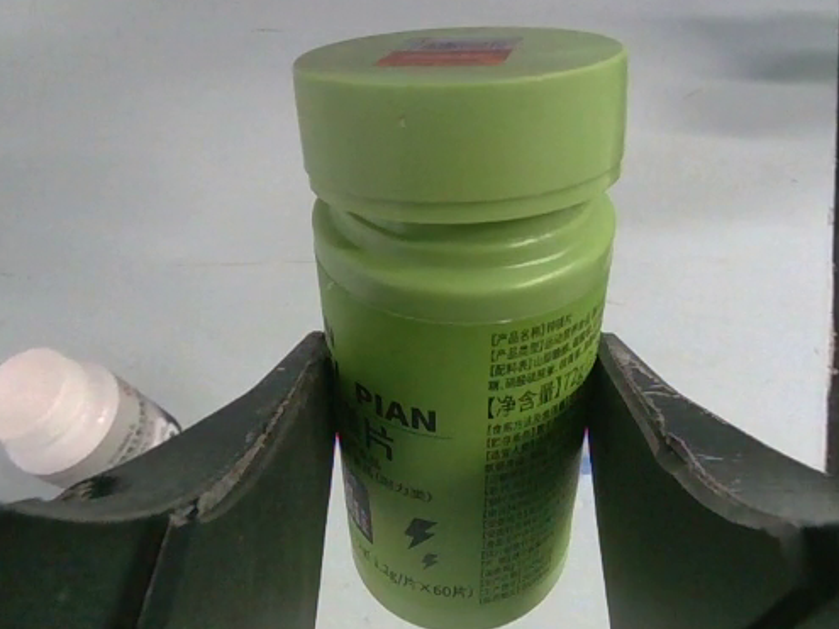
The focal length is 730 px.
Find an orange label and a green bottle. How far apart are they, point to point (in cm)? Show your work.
Orange label: at (427, 55), depth ≈ 10.7 cm
Green bottle: at (461, 122), depth ≈ 9.1 cm
Difference across the image ≈ 1.4 cm
Depth difference = 10.7 - 9.1 = 1.6 cm
Distance = √(difference across the image² + depth difference²) = √(1.4² + 1.6²) = 2.1 cm
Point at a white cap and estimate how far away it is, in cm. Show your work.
Location: (48, 399)
Edges: (4, 363), (94, 448)
Size in the image = √((94 - 4)² + (448 - 363)²) = 124 px
Actual size ≈ 5.0 cm
Distance from the camera = focal length · actual size / size in the image = 730 · 5.0 / 124 = 29.4 cm
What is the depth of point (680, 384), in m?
0.333
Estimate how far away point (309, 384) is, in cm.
11.6
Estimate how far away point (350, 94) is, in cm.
9.3
